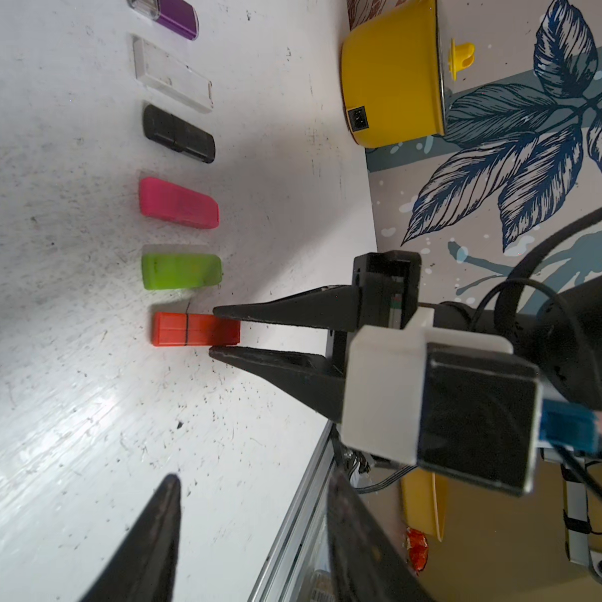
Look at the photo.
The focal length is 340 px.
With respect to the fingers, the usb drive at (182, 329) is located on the left.
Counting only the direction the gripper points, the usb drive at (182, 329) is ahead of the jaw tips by 93 mm.
